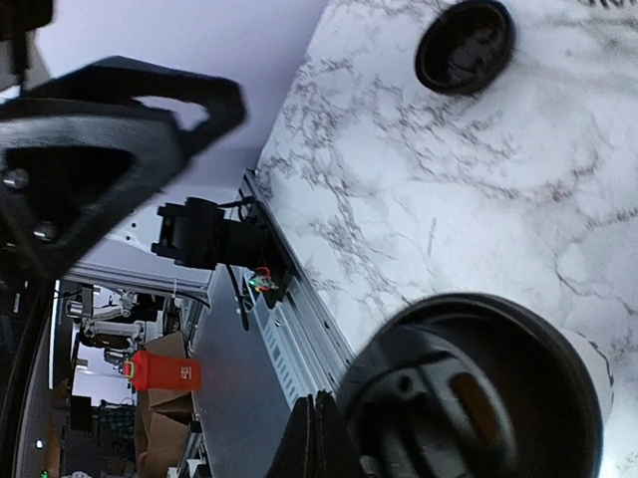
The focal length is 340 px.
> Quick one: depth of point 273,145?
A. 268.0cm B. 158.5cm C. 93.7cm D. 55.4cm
D. 55.4cm
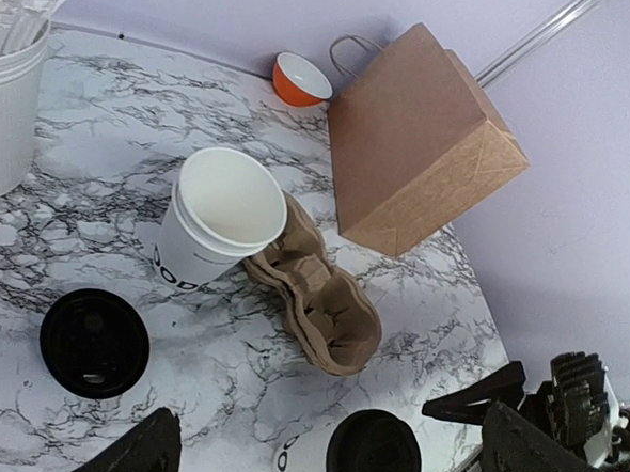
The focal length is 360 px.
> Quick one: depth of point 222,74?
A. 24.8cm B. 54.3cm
B. 54.3cm
